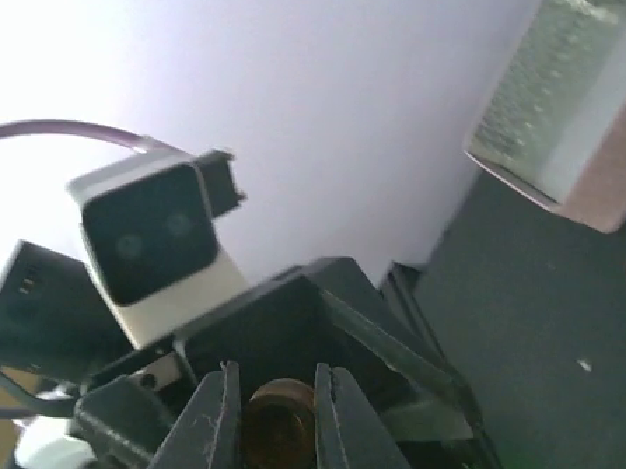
Work out whether the point at (467,128) or the point at (455,445) is the more distant one. point at (467,128)
Work out whether the point at (188,423) or the point at (214,3) is the more distant one. point at (214,3)
Work out whether the point at (481,399) or the point at (242,328) is the more distant one. point at (481,399)
Compute the norm of the vector from the point at (551,25) to the point at (467,128). In inches, please. Round it. Digits only. 6
Depth reading at the point at (551,25) in inches? Round it. Digits only. 20
The point at (481,399) is how far from the point at (455,445) in inches? Round it. Digits only. 2
If I drew a straight line from the point at (242,328) to the point at (188,423), how long would it be in inches? Round it. Digits only. 5
